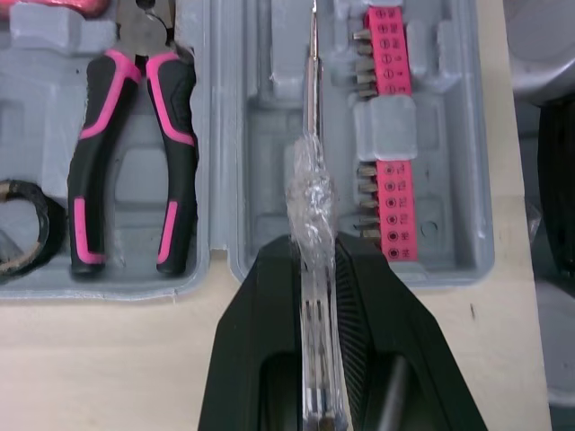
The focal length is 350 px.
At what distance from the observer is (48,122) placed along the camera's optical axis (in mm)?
164

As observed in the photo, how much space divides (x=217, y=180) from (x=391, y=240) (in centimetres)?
8.3

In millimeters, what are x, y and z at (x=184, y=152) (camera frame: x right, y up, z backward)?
(-47, 30, -162)

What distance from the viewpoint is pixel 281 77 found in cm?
16.7

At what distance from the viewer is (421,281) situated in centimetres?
15.5

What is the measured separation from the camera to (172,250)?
154mm

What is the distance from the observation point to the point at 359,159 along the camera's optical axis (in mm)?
168

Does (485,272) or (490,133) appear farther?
(490,133)

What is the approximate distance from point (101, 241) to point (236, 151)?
73mm

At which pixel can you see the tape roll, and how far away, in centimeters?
(44, 225), 15.7 centimeters

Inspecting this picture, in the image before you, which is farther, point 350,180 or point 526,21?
point 526,21

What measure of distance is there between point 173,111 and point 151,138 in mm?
18

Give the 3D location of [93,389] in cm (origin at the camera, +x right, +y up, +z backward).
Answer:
(-9.5, -8.4, -17.1)

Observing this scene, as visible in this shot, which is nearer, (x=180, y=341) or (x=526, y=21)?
(x=180, y=341)

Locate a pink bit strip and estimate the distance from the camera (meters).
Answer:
(388, 54), 0.168 meters

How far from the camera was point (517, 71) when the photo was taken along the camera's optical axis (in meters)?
0.285

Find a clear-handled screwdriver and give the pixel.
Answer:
[310,189]

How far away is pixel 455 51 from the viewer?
0.171m

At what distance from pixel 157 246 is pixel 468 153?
0.494 feet

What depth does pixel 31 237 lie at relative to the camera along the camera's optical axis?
0.160 m
